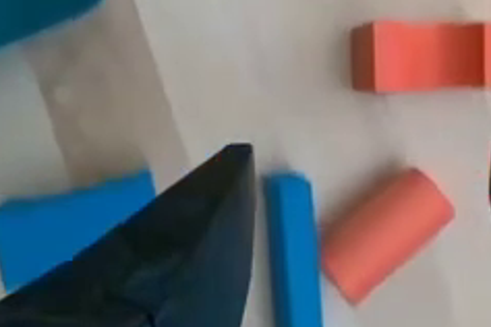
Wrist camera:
If a vertical crop line were drawn between the orange arch and the blue bar, which side, right or left, should you keep to retain the blue bar? left
If an object sitting exactly at the photo's centre swapped places with the orange arch, which way would the orange arch move, left or right? left
In standard image pixel coordinates, would the check x(the blue bar) < x(the orange cylinder at x=382, y=230) pass? yes
Going by the picture, should the orange cylinder at x=382, y=230 be shifted left or right to make it less off-centre? left
